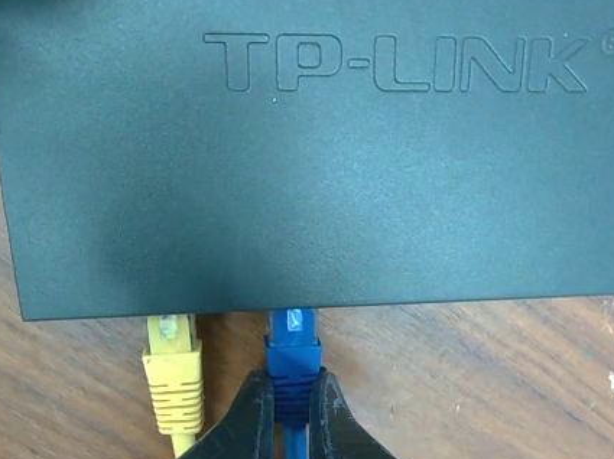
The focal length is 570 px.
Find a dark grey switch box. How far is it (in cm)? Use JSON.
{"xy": [233, 133], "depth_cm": 10.8}
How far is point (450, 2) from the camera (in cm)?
10.6
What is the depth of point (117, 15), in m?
0.100
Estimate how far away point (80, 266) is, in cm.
11.2
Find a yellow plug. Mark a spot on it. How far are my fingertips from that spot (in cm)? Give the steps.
Where the fingertips would meet: at (292, 383), depth ≈ 14.9 cm
Yellow plug: at (172, 360), depth ≈ 13.2 cm
Ahead = object depth − fingertip depth = 13.2 − 14.9 = -1.7 cm
Right of the fingertips ≈ -2.8 cm
Down from the fingertips ≈ -0.7 cm
Distance = √(ahead² + right² + down²) = √((-1.7)² + (-2.8)² + (-0.7)²) = 3.3 cm
